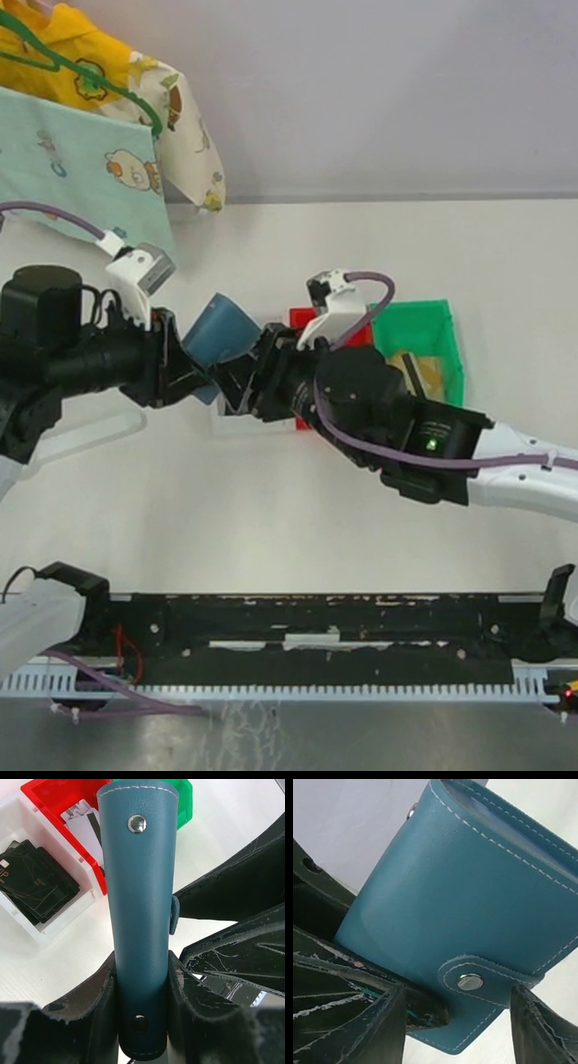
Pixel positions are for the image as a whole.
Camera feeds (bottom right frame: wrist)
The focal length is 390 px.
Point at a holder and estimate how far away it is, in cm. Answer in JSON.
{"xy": [469, 902], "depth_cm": 12.7}
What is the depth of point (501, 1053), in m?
0.478
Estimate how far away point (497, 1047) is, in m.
0.487
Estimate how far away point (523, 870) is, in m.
0.118
